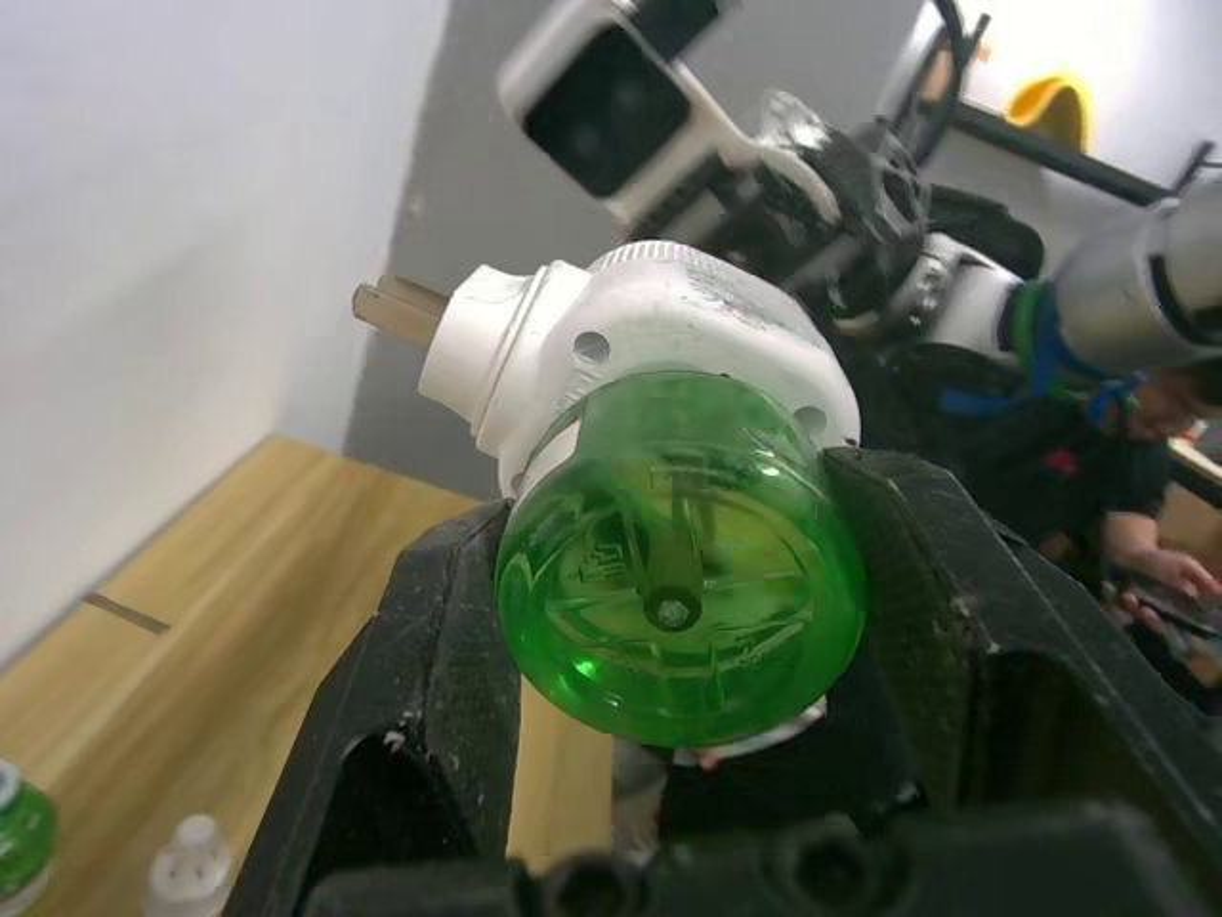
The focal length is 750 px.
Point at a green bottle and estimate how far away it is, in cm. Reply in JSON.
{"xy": [680, 583], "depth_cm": 8.6}
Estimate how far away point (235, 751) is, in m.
0.315
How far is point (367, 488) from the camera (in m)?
0.509
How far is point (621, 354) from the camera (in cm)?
11.6
